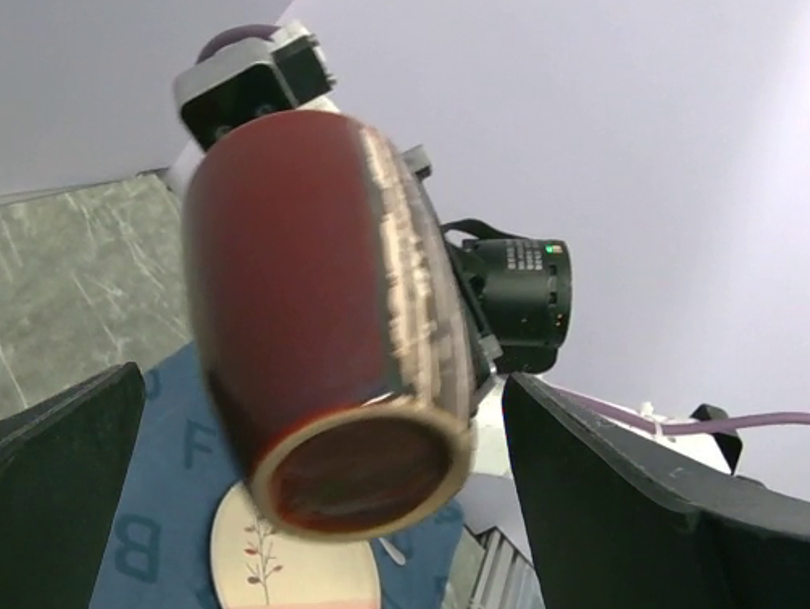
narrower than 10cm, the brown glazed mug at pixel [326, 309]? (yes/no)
yes
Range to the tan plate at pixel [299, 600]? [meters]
0.614m or so.
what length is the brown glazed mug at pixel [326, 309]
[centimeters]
That's around 9.7cm.
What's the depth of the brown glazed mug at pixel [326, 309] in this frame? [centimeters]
Looks like 11.7cm.
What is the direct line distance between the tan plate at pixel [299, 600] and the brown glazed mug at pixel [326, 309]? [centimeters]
approx 57.3cm
